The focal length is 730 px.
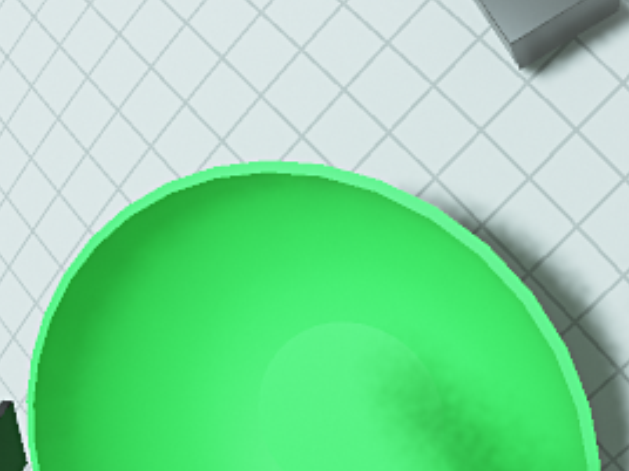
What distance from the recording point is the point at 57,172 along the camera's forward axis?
29.2 cm

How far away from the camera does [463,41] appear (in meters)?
0.234

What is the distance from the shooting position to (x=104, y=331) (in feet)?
0.755

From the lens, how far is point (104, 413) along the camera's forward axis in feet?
0.781

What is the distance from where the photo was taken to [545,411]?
19.5 cm

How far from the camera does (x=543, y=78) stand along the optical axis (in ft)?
0.739

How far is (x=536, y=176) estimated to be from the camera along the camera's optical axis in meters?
0.227

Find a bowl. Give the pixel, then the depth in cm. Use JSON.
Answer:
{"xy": [313, 448], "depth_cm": 25.4}

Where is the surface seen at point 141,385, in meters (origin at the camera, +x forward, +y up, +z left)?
(0.247, -0.052, 0.061)

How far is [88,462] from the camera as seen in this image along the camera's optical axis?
9.11 inches
